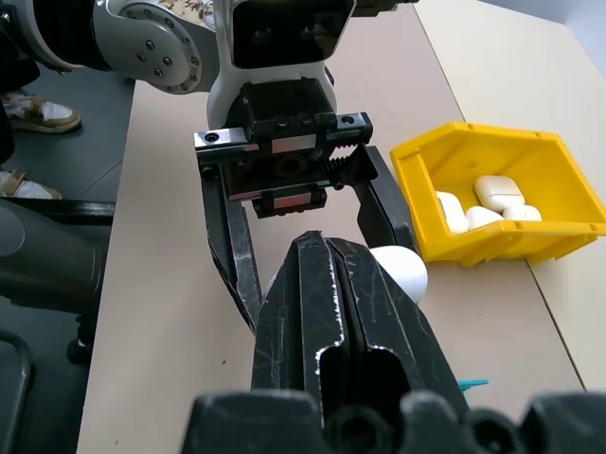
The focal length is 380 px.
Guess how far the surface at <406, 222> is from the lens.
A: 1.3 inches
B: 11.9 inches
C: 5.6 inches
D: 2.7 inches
C
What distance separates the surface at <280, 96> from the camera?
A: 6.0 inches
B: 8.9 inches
A
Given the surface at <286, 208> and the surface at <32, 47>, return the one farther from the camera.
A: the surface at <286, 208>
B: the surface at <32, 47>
B
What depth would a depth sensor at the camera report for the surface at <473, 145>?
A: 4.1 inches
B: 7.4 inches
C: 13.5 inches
C
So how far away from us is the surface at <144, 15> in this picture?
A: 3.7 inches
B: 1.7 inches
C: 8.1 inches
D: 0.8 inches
C
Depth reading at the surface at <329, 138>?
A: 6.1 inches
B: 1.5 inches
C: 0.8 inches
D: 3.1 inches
A
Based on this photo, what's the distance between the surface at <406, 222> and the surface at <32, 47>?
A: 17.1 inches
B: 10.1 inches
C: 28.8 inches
B
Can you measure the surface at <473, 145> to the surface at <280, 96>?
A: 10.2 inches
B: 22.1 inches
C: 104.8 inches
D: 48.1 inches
A
